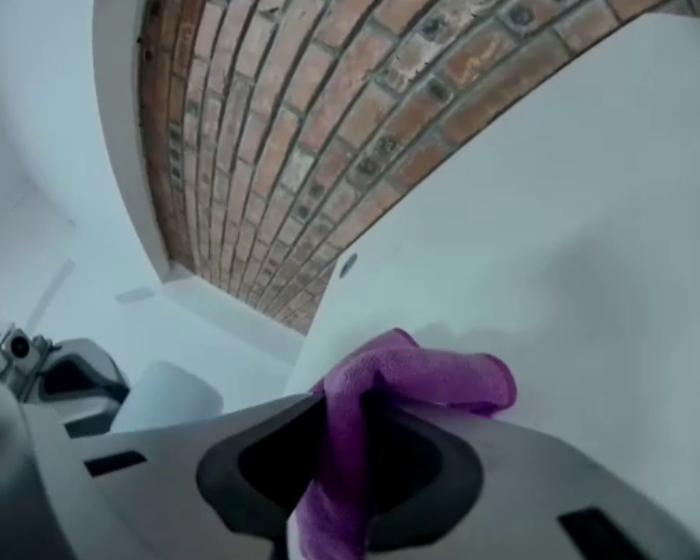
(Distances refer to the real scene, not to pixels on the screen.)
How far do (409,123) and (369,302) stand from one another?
29.6cm

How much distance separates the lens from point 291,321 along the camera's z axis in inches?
44.49

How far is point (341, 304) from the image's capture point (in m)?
0.383

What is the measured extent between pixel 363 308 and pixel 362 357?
20.4cm

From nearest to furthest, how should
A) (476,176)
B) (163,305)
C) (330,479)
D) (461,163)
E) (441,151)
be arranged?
(330,479) < (476,176) < (461,163) < (441,151) < (163,305)

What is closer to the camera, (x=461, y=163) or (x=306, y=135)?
(x=461, y=163)

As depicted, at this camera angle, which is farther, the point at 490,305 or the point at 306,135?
the point at 306,135

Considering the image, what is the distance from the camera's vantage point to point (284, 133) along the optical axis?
1.168 feet

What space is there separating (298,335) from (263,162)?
103.0cm

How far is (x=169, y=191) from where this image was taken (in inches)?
22.13

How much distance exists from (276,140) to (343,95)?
0.165 meters

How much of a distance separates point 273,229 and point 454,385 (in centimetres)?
60.2

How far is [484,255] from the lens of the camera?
164 mm

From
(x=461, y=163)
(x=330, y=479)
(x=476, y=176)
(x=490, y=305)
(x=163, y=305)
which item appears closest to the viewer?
(x=330, y=479)

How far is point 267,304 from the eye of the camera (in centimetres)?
104.7

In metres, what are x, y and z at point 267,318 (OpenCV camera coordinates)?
(-0.491, 0.228, 1.187)

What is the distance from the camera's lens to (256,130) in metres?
0.360

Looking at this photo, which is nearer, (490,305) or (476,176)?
(490,305)

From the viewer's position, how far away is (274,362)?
43.68 inches

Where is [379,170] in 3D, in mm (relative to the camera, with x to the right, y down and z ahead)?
(56, -208, 374)

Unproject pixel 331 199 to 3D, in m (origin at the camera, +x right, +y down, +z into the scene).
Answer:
(-0.040, -0.181, 0.456)

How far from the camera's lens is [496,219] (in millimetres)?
170

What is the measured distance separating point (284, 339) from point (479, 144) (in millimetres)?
1236
